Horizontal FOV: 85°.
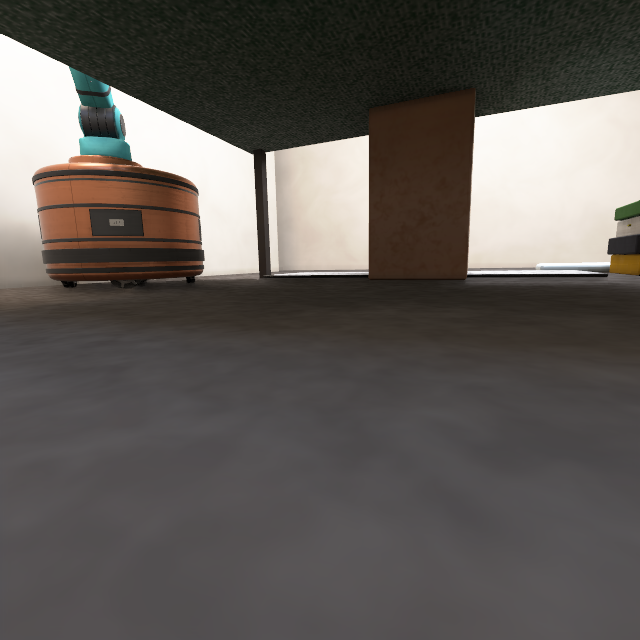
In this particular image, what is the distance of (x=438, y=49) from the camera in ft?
3.362

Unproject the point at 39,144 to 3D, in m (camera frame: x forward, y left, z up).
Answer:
(1.583, 1.279, 0.800)

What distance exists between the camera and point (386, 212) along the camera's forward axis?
144.7 cm

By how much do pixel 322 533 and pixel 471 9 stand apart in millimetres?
1191

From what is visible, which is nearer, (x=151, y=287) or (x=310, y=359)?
(x=310, y=359)

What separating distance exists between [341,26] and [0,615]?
119.4 cm

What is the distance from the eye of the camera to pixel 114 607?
84mm

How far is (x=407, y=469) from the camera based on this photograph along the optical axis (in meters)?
0.138

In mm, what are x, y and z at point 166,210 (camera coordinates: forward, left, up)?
(1315, 582, 415)

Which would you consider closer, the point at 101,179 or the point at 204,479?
the point at 204,479

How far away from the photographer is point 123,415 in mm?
193

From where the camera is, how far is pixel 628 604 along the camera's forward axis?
3.24 inches

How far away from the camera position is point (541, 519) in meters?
0.110

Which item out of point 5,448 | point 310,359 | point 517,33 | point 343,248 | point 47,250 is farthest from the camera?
point 343,248

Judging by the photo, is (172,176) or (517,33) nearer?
(517,33)

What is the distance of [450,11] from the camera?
86.9 centimetres

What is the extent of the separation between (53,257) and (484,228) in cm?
317.9

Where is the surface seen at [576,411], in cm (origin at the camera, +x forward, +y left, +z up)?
(18.6, -13.7, -4.9)

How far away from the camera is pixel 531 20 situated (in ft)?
2.980

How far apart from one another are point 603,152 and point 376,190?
2.528 m

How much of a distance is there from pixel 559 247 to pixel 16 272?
3.699 metres

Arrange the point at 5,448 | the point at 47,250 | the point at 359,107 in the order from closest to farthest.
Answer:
the point at 5,448 → the point at 47,250 → the point at 359,107

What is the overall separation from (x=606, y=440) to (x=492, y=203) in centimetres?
345.6
